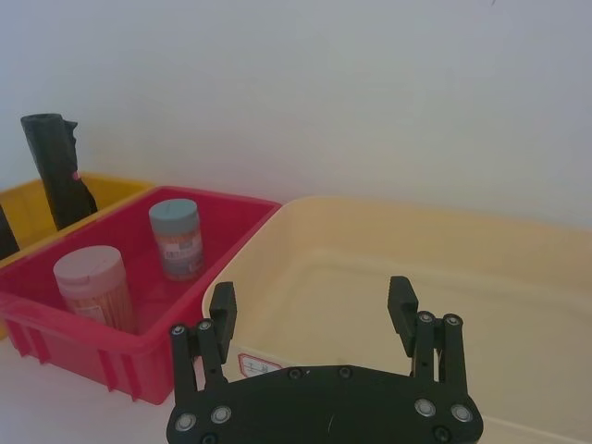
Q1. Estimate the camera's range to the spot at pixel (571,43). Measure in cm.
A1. 31.7

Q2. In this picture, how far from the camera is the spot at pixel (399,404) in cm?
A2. 10.7

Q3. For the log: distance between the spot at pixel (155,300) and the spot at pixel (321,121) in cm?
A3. 26.4

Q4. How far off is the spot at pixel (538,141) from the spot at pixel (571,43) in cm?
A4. 8.6

